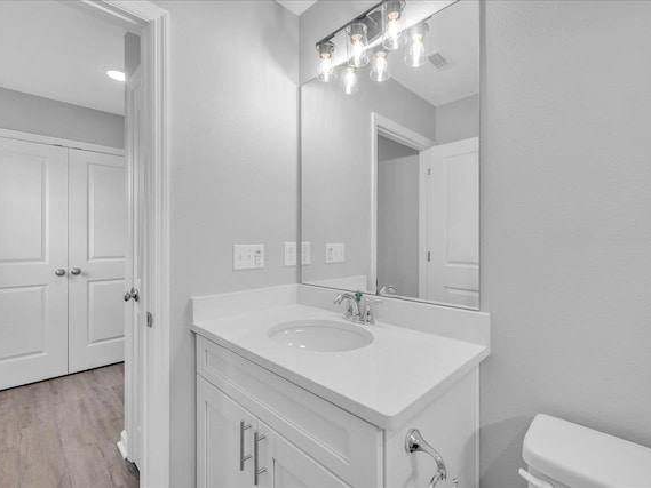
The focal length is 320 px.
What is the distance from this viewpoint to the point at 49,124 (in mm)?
2808

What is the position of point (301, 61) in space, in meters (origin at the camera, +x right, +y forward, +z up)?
(-0.13, 1.69, 0.98)

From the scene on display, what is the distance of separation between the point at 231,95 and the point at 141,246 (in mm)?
768

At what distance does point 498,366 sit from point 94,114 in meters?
3.79

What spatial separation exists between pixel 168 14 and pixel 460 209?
1335 mm

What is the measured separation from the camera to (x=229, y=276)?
1.41 m

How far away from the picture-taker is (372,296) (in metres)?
1.35

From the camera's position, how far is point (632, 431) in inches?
30.9

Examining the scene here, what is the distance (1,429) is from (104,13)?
2.56m

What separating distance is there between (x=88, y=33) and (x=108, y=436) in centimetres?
251

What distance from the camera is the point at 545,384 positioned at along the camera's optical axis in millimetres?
918

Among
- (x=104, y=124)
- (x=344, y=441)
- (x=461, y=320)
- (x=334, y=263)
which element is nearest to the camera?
(x=344, y=441)

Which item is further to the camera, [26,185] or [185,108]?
[26,185]

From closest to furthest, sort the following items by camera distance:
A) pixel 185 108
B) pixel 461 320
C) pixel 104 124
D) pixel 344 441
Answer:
pixel 344 441
pixel 461 320
pixel 185 108
pixel 104 124

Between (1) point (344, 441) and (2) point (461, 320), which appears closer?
(1) point (344, 441)

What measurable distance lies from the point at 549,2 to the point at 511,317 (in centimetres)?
94

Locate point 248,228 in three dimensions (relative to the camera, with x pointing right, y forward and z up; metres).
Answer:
(-0.36, 1.48, 0.07)

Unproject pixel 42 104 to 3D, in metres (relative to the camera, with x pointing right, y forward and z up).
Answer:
(-2.44, 2.79, 1.21)

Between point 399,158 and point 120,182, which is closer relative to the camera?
point 399,158

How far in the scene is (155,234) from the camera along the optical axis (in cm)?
121

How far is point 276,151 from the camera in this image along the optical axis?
1.59 metres

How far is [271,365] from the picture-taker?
0.90 meters

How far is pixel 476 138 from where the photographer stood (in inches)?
41.4
